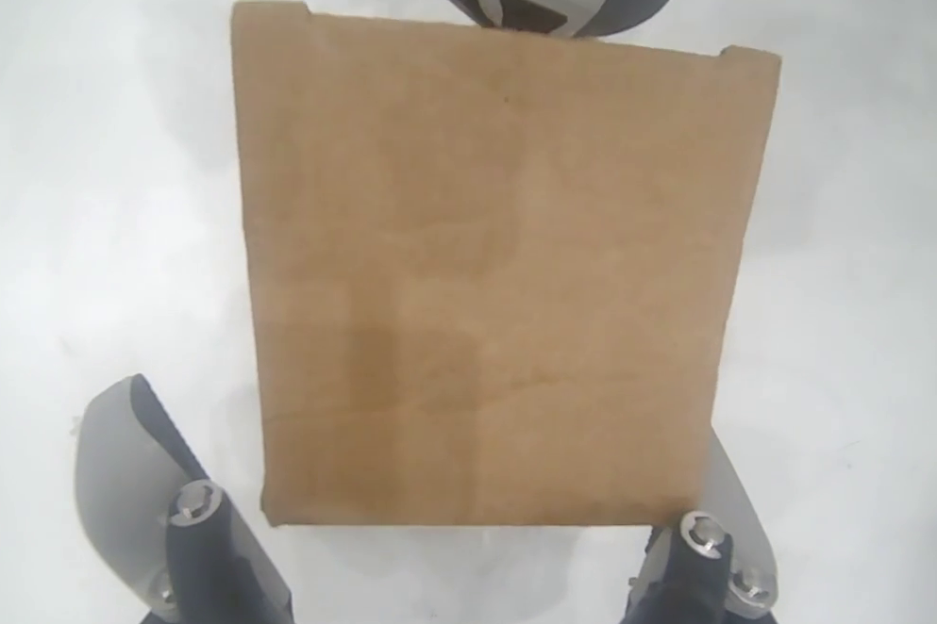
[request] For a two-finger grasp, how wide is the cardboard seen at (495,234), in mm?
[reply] 79 millimetres
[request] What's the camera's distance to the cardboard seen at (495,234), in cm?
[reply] 6.9 centimetres
